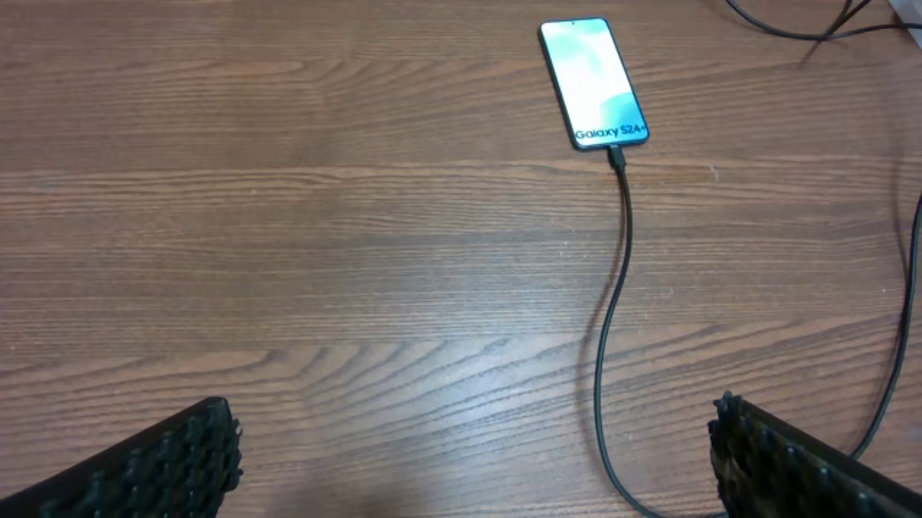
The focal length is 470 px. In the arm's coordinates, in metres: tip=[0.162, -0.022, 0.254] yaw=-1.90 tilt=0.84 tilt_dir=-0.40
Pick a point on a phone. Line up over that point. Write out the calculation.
Phone: at (602, 114)
Where the gripper would land: (427, 441)
Offset right in the image ≈ 0.157 m
Offset up in the image ≈ 0.296 m
Image right, in the arm's axes = (cos(yaw), sin(yaw)) = (cos(-1.90), sin(-1.90)) = (-0.323, -0.946)
Image up, in the arm's axes = (-sin(yaw), cos(yaw)) = (0.946, -0.323)
Move = offset right * image right + offset up * image up = 0.157 * (-0.323, -0.946) + 0.296 * (0.946, -0.323) = (0.229, -0.244) m
Goal = tip + move = (0.162, -0.022) + (0.229, -0.244) = (0.391, -0.266) m
Length of the move = sqrt(0.229^2 + (-0.244)^2) = 0.335 m
Lined up to begin with (within 0.02 m)? 0.335 >= 0.02, so no
